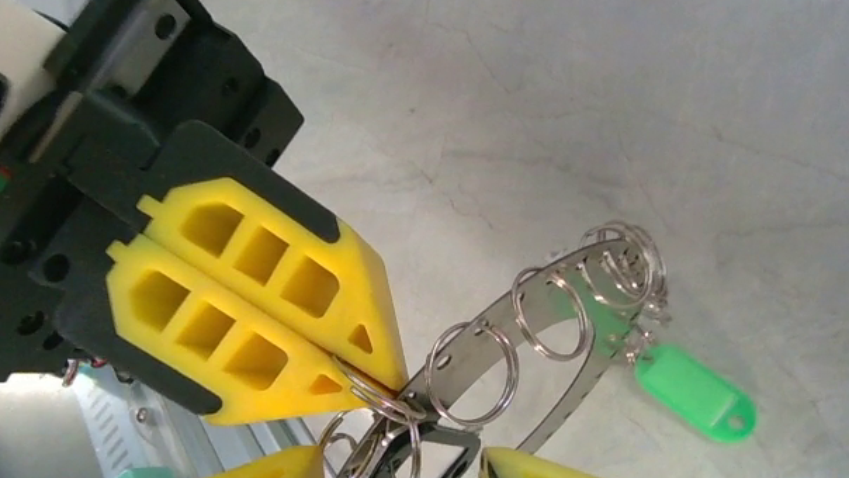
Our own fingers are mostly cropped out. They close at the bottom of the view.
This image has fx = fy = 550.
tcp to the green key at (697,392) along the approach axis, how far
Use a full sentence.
In the pointing direction, the distance still to close between the jaws and the green key at (697,392) is 3.9 in.
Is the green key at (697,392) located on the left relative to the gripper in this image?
No.
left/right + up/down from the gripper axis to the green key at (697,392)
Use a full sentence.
The in-plane displacement from the gripper axis to the green key at (697,392) amounts to 4.5 in right and 2.4 in down.
